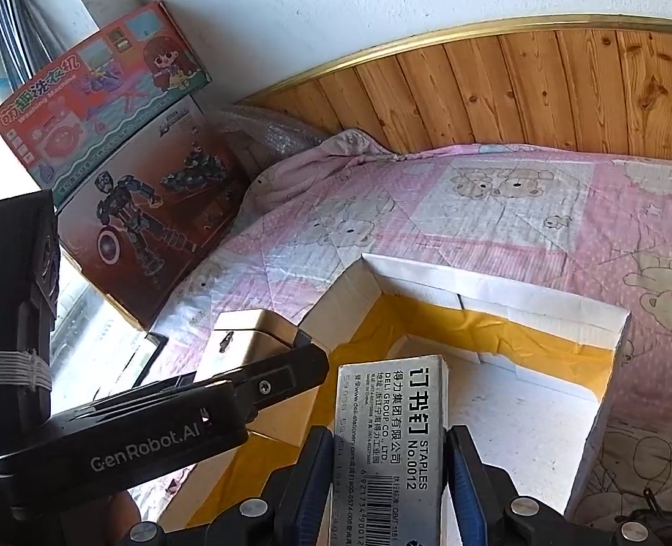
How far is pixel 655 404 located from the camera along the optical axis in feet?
0.69

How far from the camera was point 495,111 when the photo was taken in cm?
56.1

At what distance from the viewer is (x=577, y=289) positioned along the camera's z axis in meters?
0.33

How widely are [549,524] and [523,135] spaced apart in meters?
0.65

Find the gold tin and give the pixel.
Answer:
(242, 340)

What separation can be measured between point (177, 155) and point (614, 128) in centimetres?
85.6

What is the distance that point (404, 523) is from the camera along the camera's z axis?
0.274ft

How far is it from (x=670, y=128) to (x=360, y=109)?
56.3cm

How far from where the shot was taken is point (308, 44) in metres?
0.65

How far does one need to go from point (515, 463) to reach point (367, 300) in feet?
0.62

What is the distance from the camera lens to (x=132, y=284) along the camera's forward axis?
71.1 centimetres

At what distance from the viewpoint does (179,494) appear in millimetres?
234

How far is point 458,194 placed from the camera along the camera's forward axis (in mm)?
550

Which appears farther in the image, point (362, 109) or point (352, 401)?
point (362, 109)

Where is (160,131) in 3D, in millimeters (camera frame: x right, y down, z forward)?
(-398, -329, 742)

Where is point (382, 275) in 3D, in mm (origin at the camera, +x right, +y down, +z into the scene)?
(40, 2, 321)

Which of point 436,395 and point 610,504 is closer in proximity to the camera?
point 436,395

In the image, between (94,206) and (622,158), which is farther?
(94,206)
